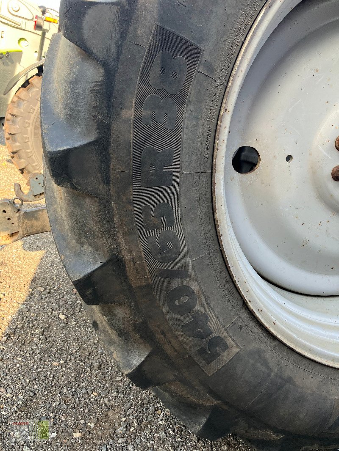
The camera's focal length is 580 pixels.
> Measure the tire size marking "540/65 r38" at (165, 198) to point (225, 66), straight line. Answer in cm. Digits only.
28.3
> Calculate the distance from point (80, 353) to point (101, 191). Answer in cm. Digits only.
68.8
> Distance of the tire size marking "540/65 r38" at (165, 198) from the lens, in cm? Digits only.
114.5
